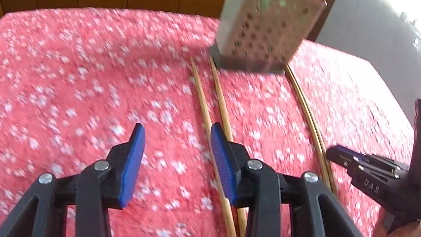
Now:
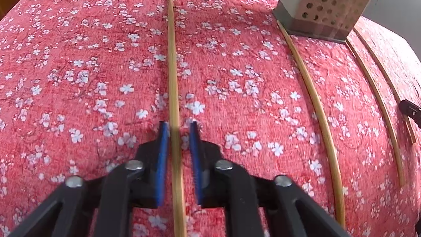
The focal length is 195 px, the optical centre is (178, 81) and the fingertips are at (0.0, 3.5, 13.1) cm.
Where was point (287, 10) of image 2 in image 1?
[218, 47]
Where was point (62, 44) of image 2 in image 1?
[29, 71]
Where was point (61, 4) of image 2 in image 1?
[32, 33]
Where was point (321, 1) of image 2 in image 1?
[250, 39]
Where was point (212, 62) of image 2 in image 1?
[137, 95]
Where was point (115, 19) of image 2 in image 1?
[71, 53]
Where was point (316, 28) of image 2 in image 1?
[247, 63]
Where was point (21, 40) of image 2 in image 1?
out of view
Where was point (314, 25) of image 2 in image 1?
[244, 60]
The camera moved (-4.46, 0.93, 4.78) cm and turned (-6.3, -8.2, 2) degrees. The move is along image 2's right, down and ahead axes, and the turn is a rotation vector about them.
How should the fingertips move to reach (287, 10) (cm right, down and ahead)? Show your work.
Match in image 1: (218, 47)
Lens distortion: too large to triangulate
Depth by eye: about 20.7 cm
Right of the camera: about 13.7 cm
Down from the camera: about -8.9 cm
From the fingertips = (right, down, depth) - fingertips = (13.7, -8.9, 20.7) - (0.0, 3.5, 13.1) = (13.7, -12.4, 7.6) cm
Would closing now pinch that exact spot? no
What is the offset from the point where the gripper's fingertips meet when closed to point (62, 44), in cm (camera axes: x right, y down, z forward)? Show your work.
Match in image 1: (29, 71)
Lens distortion: too large to triangulate
Depth by eye: about 18.4 cm
Right of the camera: about -12.8 cm
Down from the camera: about -4.1 cm
From the fingertips = (right, down, depth) - fingertips = (-12.8, -4.1, 18.4) - (0.0, 3.5, 13.1) = (-12.8, -7.6, 5.3) cm
Would closing now pinch that exact spot? no
